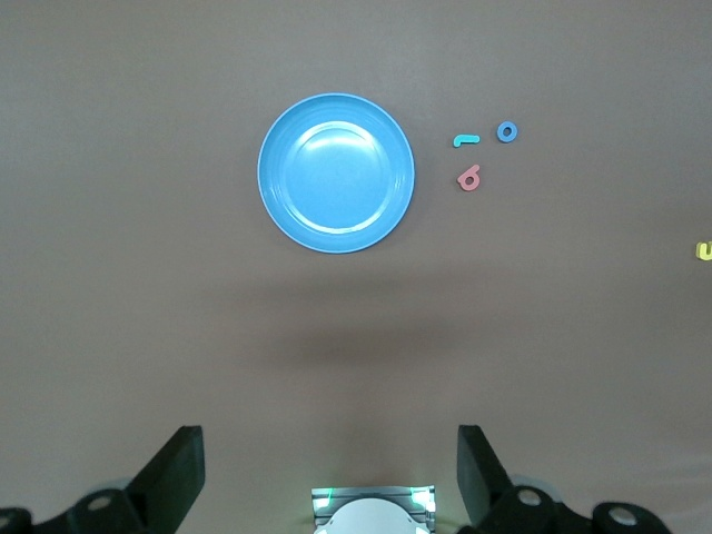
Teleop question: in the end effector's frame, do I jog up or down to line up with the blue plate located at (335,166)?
up
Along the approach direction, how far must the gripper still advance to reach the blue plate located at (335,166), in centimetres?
41.0
